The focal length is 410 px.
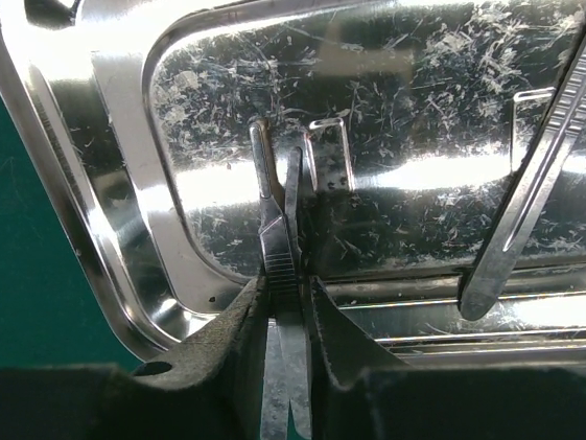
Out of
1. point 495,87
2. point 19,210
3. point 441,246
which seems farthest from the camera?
point 19,210

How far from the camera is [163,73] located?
0.12m

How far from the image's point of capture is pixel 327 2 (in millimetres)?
109

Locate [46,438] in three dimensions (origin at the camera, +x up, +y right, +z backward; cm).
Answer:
(-1.7, -1.9, -3.3)

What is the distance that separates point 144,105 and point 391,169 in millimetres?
81

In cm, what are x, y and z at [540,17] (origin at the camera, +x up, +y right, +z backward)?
(5.3, 6.5, -10.1)

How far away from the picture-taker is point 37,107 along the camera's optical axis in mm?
130

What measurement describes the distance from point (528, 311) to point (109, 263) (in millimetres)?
155

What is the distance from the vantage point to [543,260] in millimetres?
132

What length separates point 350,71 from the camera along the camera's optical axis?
0.12m

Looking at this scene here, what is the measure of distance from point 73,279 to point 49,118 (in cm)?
6.8

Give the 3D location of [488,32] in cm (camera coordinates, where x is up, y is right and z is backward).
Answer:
(5.0, 5.2, -10.5)

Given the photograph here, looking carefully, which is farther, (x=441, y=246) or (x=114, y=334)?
(x=114, y=334)

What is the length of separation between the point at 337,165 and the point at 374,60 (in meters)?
0.03

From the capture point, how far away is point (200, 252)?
0.15m

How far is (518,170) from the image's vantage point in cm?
11.9

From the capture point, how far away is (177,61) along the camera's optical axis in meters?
0.12

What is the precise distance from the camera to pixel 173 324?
0.558 ft

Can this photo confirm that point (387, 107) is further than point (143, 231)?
No

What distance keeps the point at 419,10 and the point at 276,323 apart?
0.353 ft

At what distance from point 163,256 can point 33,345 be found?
3.51 inches

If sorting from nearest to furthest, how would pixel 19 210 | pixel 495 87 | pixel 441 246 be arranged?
pixel 495 87 < pixel 441 246 < pixel 19 210

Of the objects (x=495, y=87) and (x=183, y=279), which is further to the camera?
(x=183, y=279)
